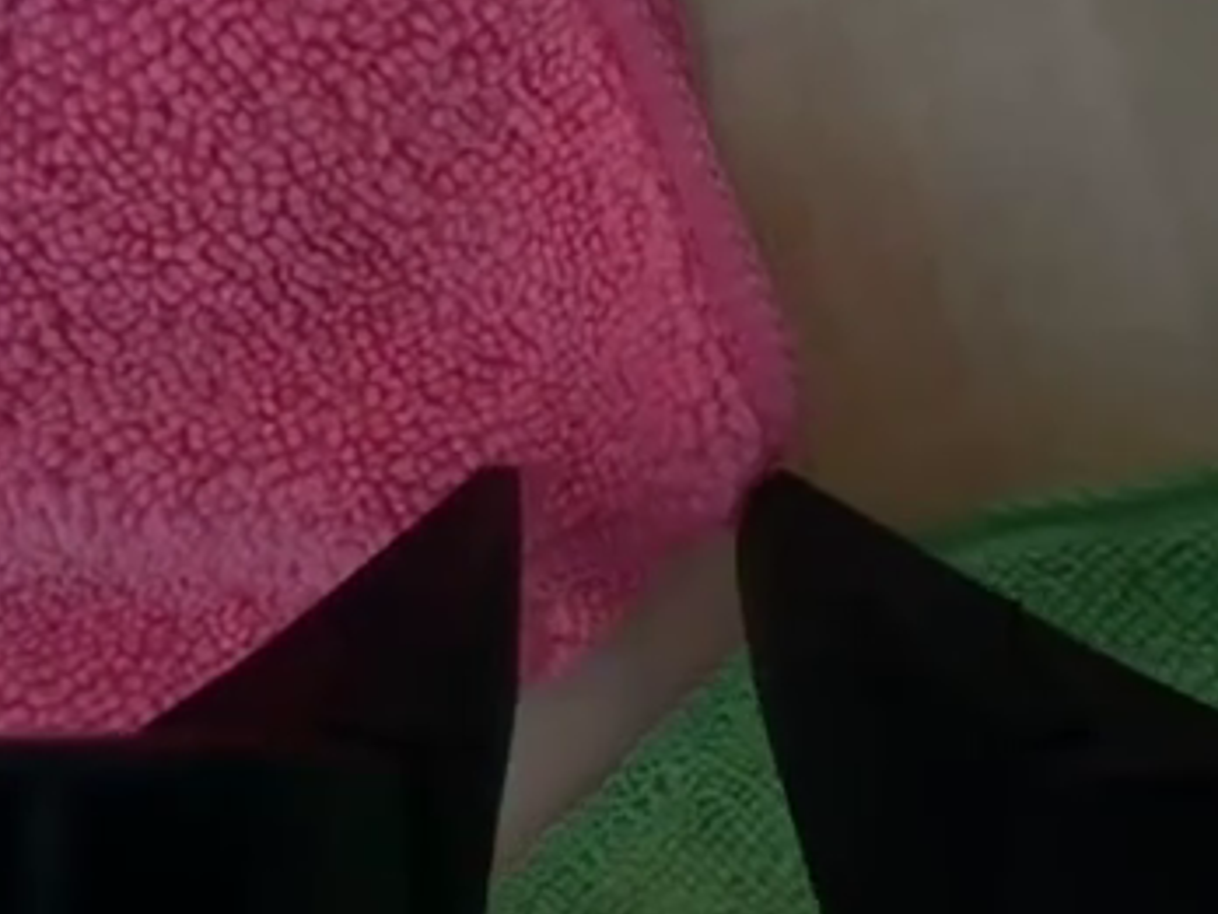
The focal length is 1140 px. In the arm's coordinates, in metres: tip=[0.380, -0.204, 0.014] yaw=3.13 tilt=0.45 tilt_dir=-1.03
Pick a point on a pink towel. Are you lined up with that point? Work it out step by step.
Pink towel: pixel (75, 190)
Where the gripper would land: (664, 523)
Offset right in the picture ≈ -0.059 m
Offset up in the picture ≈ 0.034 m
Picture right, in the arm's axes = (cos(yaw), sin(yaw)) = (cos(3.13), sin(3.13)) = (-1.000, 0.012)
Picture up, in the arm's axes = (-sin(yaw), cos(yaw)) = (-0.012, -1.000)
Move = offset right * picture right + offset up * picture up = -0.059 * (-1.000, 0.012) + 0.034 * (-0.012, -1.000) = (0.059, -0.035) m
New position = tip + move = (0.380, -0.204) + (0.059, -0.035) = (0.439, -0.239) m
Distance to move = sqrt(0.059^2 + (-0.035)^2) = 0.069 m
Lined up (within 0.02 m)? 0.069 >= 0.02, so no
